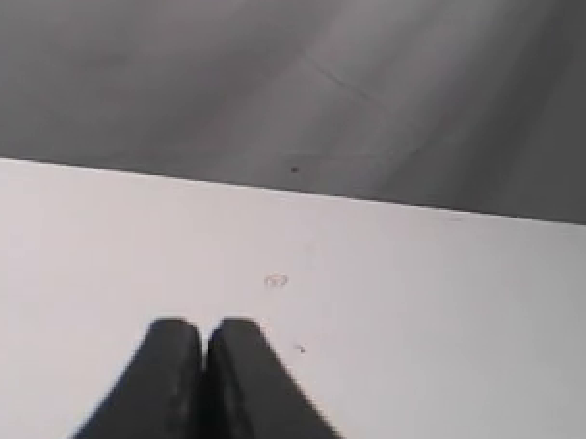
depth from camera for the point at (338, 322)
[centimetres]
55.7 cm.
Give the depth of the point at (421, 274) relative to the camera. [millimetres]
620 mm.
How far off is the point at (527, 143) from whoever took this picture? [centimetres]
97.7 cm.
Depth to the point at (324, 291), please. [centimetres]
58.4 cm.
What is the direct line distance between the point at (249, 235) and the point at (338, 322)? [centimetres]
10.3 cm.
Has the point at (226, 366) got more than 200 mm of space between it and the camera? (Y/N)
N.
